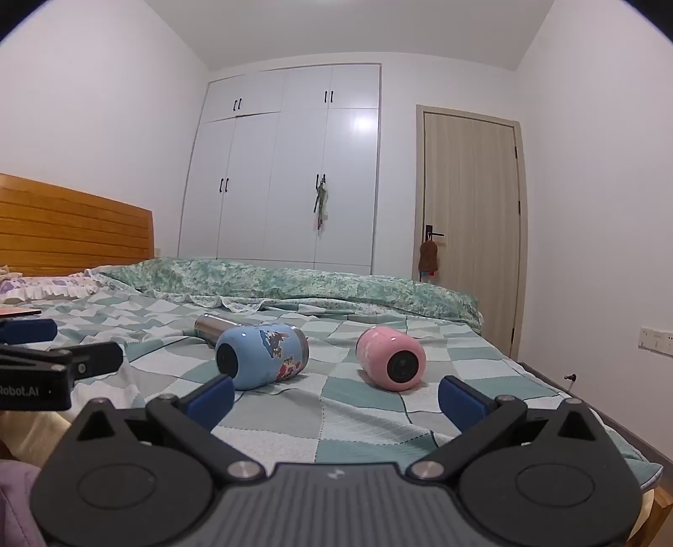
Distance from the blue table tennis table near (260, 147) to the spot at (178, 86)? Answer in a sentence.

The camera can't see the blue table tennis table from here.

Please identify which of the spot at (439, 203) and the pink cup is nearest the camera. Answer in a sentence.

Out of the spot at (439, 203) and the pink cup, closest to the camera is the pink cup.

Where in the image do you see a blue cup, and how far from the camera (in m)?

(261, 358), 0.36 m

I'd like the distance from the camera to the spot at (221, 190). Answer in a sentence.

The scene depth at the spot at (221, 190) is 2.45 m.

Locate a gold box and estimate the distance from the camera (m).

No gold box in view, so I can't say.

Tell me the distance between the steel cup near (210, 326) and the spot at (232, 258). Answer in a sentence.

As the crow flies, the steel cup near (210, 326) to the spot at (232, 258) is 2.03 m.

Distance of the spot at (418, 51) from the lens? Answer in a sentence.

Measured from the camera, the spot at (418, 51) is 2.08 m away.

